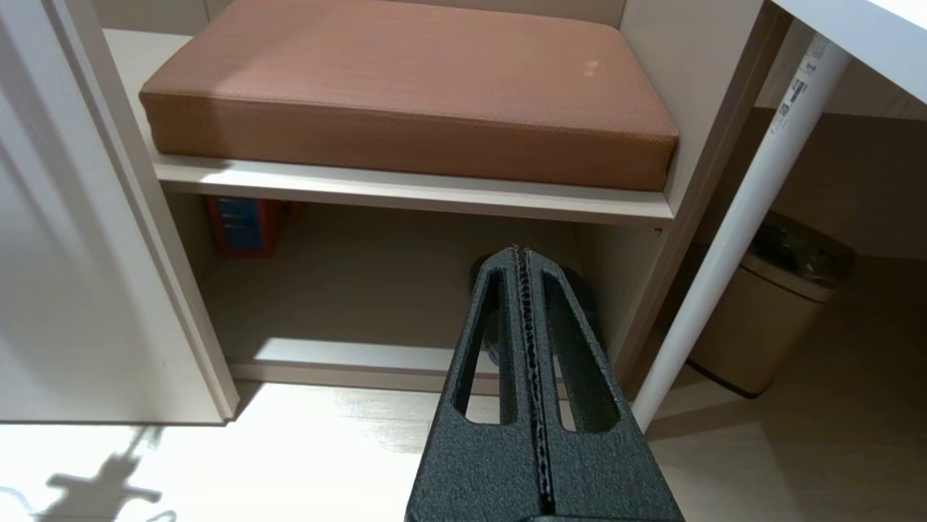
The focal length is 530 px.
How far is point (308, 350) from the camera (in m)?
0.94
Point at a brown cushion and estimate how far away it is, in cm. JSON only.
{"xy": [377, 84], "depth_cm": 68.4}
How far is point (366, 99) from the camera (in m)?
0.66
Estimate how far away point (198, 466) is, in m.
0.83
